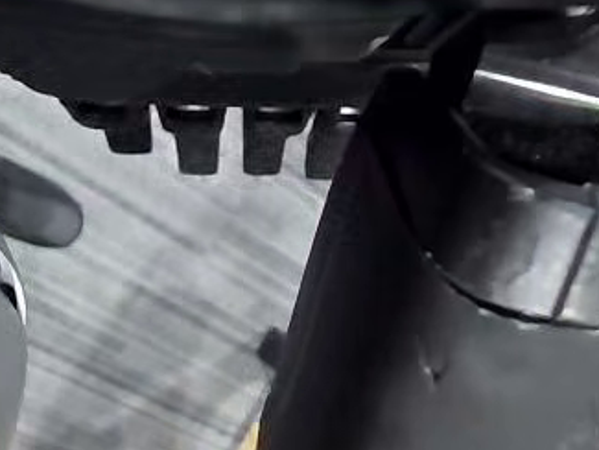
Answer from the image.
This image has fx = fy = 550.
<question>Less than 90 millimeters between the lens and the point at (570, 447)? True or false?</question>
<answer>True.</answer>
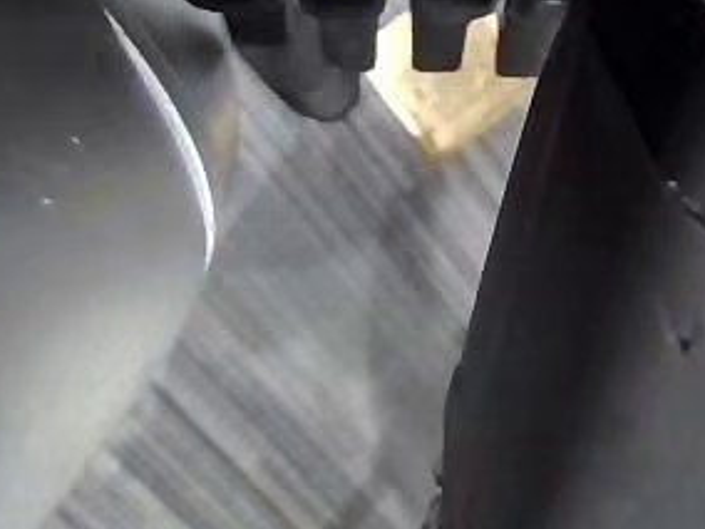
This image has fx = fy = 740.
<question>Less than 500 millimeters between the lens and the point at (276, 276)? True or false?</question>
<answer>False.</answer>
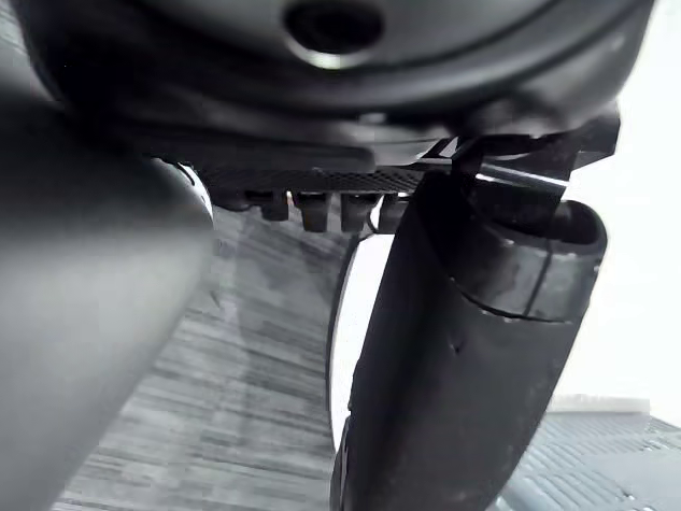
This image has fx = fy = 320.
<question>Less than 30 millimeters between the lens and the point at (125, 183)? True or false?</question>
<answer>False.</answer>
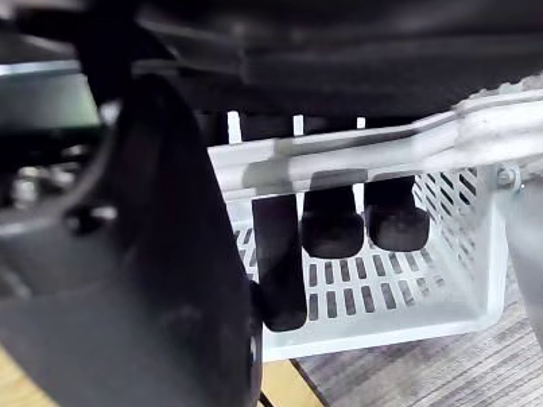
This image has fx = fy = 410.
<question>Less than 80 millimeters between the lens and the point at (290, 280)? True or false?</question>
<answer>False.</answer>
